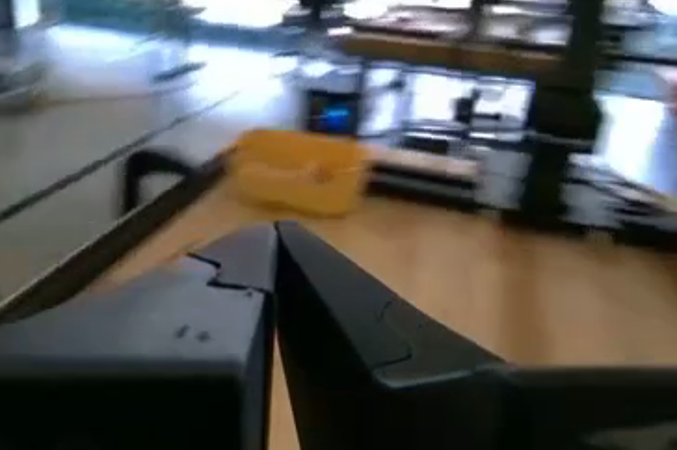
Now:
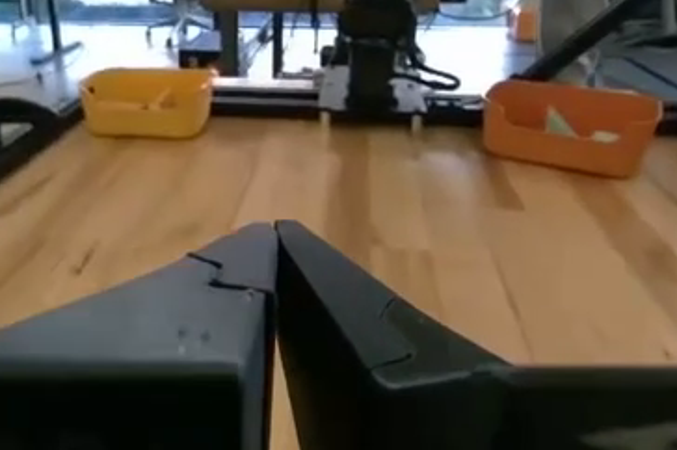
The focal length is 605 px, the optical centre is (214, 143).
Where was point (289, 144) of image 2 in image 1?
[448, 241]
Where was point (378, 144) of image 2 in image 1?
[549, 257]
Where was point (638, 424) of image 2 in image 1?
on the gripper
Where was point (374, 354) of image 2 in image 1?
on the gripper
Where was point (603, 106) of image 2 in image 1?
out of view
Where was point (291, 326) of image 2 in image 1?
on the gripper
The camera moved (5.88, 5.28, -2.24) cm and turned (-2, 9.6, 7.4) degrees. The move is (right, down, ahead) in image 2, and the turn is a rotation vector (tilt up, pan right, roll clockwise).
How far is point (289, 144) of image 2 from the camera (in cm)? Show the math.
Match in image 1: (448, 241)
Lens distortion: small
With the camera's turn undone = (448, 241) rotated by (2, -9.6, -7.4) degrees = (346, 192)
Disparity in x = 346 − 289 = 57 px
Pixels from centre = 346 − 214 = 132 px
Depth = (focal length × move right − pixels from centre × move ahead) ÷ disparity = (605 × 5.88 − 132 × (-2.24)) ÷ 57 = (3557.4 − (-295.68)) ÷ 57 = 3853.08 ÷ 57 = 67.6 cm
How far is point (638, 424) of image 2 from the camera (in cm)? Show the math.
Match in image 1: it moves with the camera, so can't triangulate
Depth by eye ≈ 3.5 cm
